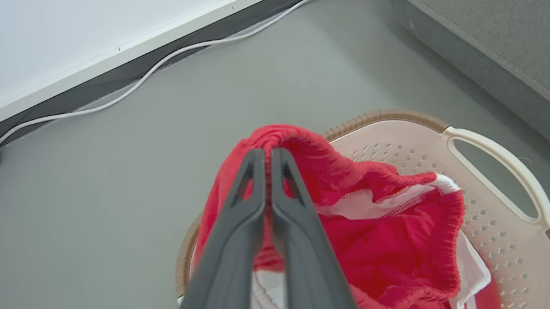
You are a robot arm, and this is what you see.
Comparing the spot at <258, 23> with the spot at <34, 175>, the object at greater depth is the spot at <258, 23>.
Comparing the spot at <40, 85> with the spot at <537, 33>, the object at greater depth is the spot at <40, 85>.
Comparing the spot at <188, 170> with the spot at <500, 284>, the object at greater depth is the spot at <188, 170>.
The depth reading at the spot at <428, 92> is 47.0 cm.
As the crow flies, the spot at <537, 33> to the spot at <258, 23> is 38.4 cm.
